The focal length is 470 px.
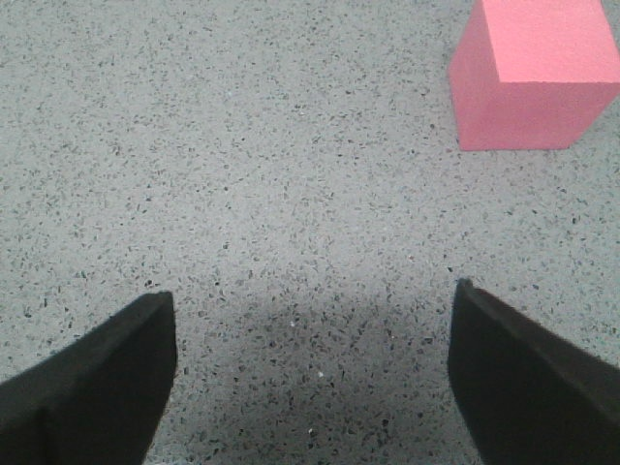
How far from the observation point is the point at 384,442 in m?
0.204

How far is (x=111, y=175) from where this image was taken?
256 millimetres

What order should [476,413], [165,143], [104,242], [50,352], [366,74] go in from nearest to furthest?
[476,413], [50,352], [104,242], [165,143], [366,74]

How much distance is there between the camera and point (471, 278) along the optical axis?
23.3cm

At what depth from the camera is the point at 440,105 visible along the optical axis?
0.276 metres

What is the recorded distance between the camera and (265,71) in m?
0.286

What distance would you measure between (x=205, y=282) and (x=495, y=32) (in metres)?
0.183

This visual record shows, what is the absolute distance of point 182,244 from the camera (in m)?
0.240

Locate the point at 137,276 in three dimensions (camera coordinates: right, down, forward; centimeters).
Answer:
(-8.5, 3.2, 23.3)

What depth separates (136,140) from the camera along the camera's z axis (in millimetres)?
265

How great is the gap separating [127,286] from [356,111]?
155 mm

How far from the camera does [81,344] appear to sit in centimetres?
8.3

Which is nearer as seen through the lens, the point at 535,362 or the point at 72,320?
the point at 535,362

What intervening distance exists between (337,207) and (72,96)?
0.168 meters

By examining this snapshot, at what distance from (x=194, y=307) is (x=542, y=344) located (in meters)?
0.175

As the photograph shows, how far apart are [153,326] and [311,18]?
0.255 metres

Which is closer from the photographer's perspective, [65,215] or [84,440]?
[84,440]

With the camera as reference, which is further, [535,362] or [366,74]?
[366,74]

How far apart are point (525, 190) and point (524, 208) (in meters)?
0.011

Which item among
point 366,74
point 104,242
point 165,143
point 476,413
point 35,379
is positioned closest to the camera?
point 35,379

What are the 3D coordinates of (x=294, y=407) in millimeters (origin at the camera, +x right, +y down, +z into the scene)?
(-7, 86, 209)

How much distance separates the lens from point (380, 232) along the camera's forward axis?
0.797 ft

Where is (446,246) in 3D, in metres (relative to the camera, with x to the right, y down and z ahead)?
(0.068, 0.018, 0.240)
